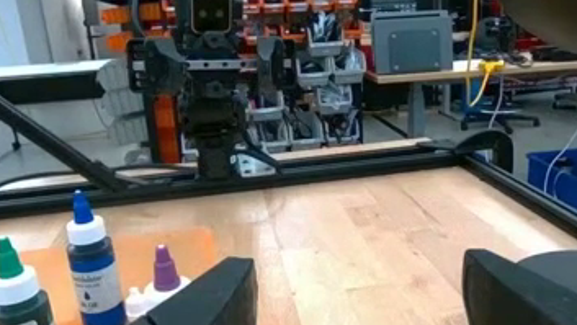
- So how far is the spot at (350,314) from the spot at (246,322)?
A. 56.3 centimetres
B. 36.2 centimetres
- B
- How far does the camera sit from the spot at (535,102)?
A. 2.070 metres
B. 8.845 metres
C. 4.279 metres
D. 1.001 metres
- C
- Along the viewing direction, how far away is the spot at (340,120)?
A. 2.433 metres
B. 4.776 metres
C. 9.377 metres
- A
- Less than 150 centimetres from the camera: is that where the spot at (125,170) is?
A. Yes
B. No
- A
